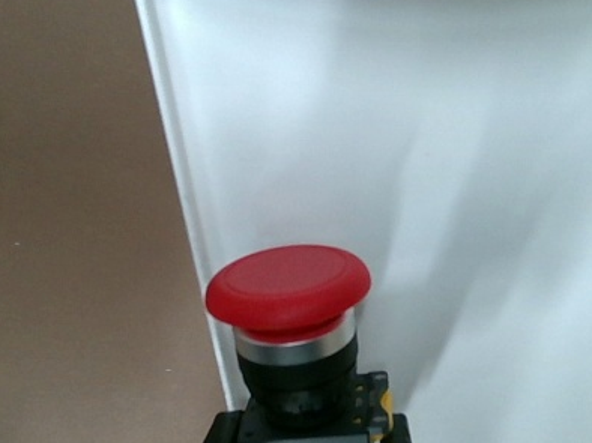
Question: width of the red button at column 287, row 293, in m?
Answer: Around 0.04 meters, I'd say.

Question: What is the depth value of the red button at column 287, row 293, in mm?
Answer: It's about 135 millimeters away.

